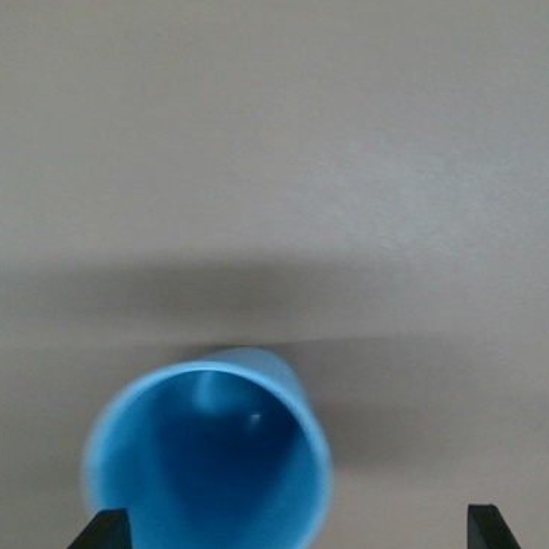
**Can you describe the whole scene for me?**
A blue cup with its open rim facing the camera sits on a plain grey surface. Soft shadows spread across the surface around it, and the dark tips of a gripper show at the bottom edge of the picture.

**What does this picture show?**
It shows a blue cup on a plain grey surface, with two dark gripper tips at the bottom edge.

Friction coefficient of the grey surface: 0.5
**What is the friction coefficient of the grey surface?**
0.5

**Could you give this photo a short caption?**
Blue cup on a grey surface

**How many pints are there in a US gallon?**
8 pints

**Is the cup located at (208, 477) on the gripper's line, within 0.04 metres? Reply YES or NO.**
NO

